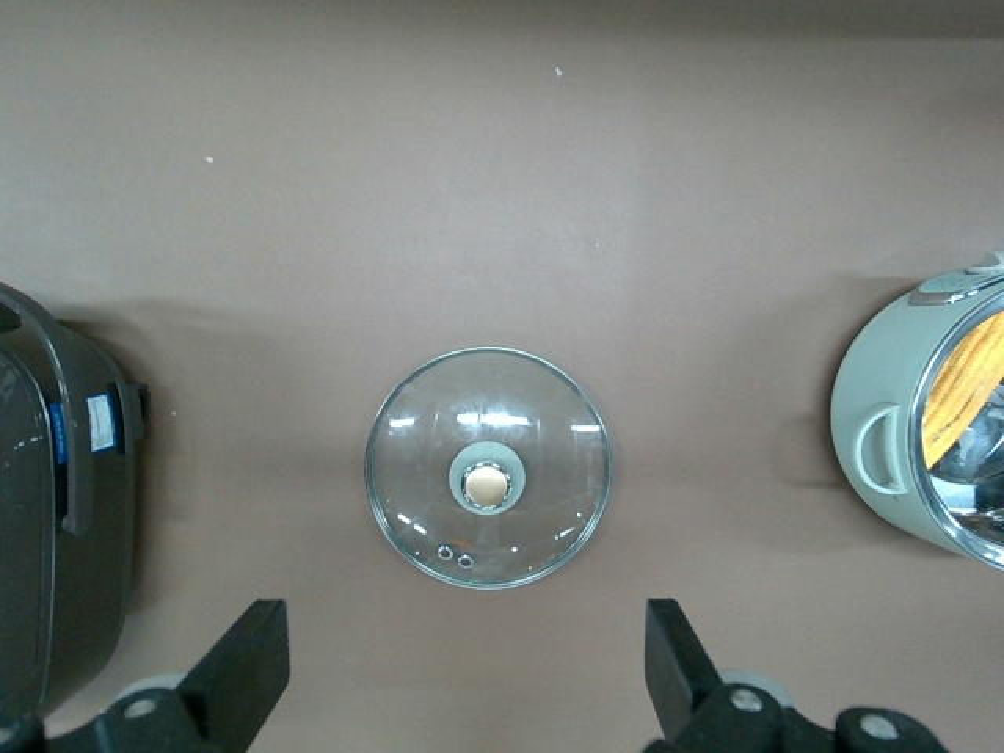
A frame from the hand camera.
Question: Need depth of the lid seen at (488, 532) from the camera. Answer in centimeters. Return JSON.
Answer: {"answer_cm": 60.3}

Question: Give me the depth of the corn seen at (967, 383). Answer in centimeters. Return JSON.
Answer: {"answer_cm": 50.5}

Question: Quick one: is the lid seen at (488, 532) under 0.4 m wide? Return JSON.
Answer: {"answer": true}

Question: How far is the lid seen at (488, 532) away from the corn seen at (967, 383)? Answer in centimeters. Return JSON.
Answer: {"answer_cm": 44.1}

